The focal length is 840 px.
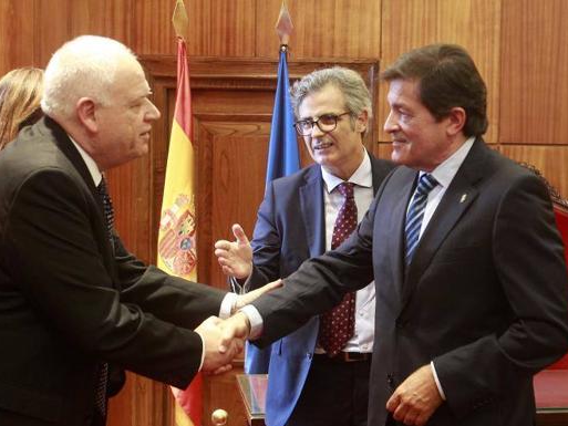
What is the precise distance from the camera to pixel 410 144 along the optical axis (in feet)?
7.36

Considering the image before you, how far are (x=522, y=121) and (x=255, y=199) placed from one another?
5.23 ft

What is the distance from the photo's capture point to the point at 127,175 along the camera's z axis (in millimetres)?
4685

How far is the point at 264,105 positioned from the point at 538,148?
160 cm

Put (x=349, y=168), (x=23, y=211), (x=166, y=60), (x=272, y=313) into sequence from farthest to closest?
(x=166, y=60)
(x=349, y=168)
(x=272, y=313)
(x=23, y=211)

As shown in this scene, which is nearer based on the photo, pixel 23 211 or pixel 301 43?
pixel 23 211

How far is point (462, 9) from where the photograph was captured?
479 cm

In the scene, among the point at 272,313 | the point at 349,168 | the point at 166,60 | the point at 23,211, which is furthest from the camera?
the point at 166,60

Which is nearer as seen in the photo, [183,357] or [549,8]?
[183,357]

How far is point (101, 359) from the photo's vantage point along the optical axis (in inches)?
83.0

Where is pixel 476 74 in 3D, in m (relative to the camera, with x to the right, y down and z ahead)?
(0.52, -0.37, 2.26)

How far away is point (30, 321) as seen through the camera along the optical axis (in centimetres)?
202

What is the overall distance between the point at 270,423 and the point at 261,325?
20.0 inches

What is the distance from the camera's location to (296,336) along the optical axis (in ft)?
9.56

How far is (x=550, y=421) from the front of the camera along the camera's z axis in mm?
2652

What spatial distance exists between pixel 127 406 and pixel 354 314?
7.63ft

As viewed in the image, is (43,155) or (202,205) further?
(202,205)

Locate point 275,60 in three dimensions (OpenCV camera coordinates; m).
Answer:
(-0.05, -0.86, 4.70)

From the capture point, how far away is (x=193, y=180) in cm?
423

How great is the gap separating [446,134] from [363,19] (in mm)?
2680

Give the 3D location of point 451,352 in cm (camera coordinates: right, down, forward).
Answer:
(41, 34, 205)

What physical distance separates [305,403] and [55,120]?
1.30 meters

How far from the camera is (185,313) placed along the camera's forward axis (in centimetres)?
268
